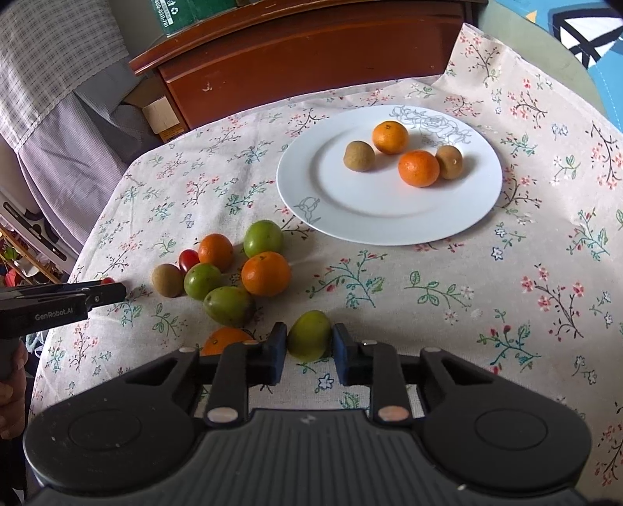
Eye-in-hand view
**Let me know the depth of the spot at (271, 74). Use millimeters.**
336 mm.

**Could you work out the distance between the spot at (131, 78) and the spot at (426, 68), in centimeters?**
Roughly 62.4 cm.

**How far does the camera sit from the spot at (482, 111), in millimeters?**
272 mm from the camera.

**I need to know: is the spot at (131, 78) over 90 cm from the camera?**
no

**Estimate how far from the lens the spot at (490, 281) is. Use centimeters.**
Depth: 16.3 cm.

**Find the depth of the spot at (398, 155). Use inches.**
Somewhere near 9.9 in.

